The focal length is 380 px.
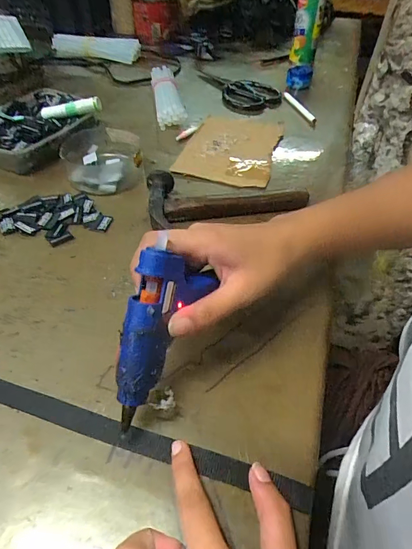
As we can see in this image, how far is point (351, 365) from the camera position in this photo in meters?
0.466

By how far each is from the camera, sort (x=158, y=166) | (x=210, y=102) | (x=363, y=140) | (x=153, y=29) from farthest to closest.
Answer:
(x=153, y=29) > (x=210, y=102) > (x=363, y=140) > (x=158, y=166)

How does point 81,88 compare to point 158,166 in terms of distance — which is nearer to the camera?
point 158,166

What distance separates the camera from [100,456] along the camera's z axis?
260 millimetres

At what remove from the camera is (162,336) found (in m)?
0.243

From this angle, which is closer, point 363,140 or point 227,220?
point 227,220

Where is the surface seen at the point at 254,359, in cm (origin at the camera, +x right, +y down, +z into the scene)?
(4.1, 7.1, 31.5)

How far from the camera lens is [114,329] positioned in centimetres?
32.8

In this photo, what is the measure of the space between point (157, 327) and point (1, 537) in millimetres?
157

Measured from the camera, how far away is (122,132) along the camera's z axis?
51.0 cm

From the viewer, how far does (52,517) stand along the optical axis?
0.236m

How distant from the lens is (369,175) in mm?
595

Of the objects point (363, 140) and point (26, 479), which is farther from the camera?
point (363, 140)

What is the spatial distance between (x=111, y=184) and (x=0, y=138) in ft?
0.559

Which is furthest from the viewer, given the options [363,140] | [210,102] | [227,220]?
[210,102]

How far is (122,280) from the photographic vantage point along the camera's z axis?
14.50 inches

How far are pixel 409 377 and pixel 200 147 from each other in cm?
41.4

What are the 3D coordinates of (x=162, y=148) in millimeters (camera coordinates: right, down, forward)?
(-63, -181, 545)

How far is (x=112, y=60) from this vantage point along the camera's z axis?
793mm

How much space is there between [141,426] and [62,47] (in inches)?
32.35

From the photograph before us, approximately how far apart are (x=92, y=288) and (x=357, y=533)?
28.9 cm

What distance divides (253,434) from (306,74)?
2.129ft

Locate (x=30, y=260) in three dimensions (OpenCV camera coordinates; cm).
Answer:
(-17.8, -1.4, 38.3)
